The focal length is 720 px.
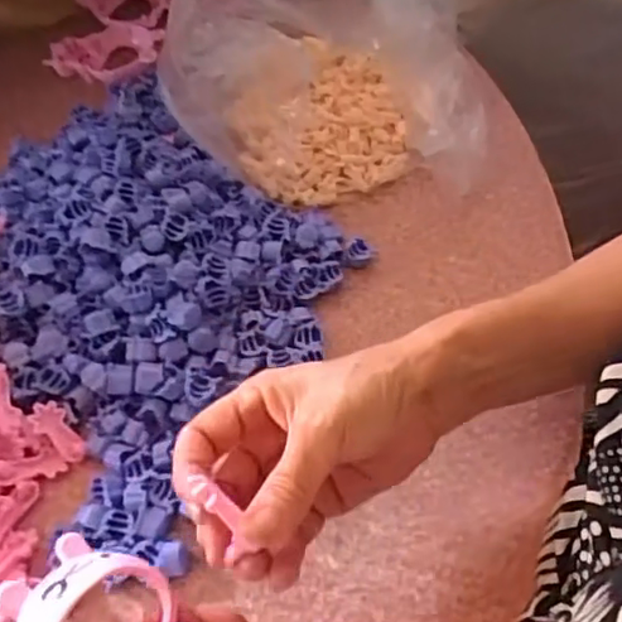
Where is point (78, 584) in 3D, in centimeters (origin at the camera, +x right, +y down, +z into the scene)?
(-8.9, 10.5, 29.6)

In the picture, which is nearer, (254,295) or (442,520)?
(442,520)

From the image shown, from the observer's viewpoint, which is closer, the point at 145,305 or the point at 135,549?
the point at 135,549

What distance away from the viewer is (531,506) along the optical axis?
0.387 meters

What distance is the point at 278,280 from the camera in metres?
0.467

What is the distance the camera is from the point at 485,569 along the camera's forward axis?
37.5 cm

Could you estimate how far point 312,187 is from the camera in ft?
1.734

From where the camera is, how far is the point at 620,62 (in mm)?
643

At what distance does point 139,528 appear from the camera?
0.405m

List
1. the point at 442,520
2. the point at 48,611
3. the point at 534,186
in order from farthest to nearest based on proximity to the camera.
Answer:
the point at 534,186 → the point at 442,520 → the point at 48,611

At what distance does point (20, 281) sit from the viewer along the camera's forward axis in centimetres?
47.1

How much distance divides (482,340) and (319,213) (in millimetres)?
196

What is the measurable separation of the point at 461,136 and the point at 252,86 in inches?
6.75

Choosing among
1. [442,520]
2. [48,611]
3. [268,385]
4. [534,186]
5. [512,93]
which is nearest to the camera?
[48,611]

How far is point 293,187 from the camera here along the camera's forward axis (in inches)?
20.88

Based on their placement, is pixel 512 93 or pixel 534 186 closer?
pixel 534 186

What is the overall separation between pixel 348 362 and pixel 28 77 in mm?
499

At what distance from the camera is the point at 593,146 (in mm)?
736

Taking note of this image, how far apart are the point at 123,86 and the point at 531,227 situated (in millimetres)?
359

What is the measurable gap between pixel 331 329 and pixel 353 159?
0.147 m

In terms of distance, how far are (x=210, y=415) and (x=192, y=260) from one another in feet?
0.526

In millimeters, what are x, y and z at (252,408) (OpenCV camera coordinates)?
(-26, 44, 337)

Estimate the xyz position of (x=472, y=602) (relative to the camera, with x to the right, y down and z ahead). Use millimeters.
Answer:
(83, 148, 370)
